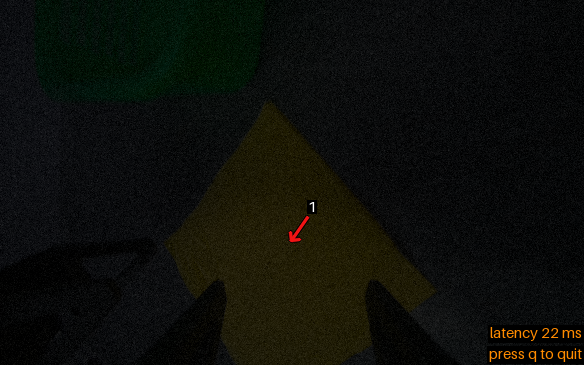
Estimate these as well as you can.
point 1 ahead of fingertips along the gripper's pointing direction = 0.081 metres.
